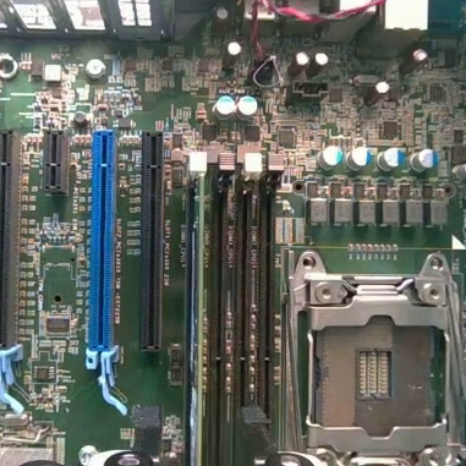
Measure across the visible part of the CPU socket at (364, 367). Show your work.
Real span: about 7.7 cm
Endpoints: (285, 366), (465, 369)
Apparent span = sqrt((465 - 285)^2 + (369 - 366)^2) = 180 px
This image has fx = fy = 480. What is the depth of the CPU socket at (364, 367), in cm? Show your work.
Distance = focal length * real span / apparent span = 480 * 7.7 / 180 = 20.5 cm
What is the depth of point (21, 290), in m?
0.20
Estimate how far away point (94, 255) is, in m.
0.20
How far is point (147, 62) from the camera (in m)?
0.21
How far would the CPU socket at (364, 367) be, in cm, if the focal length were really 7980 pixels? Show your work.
Distance = focal length * real span / apparent span = 7980 * 7.7 / 180 = 341.4 cm
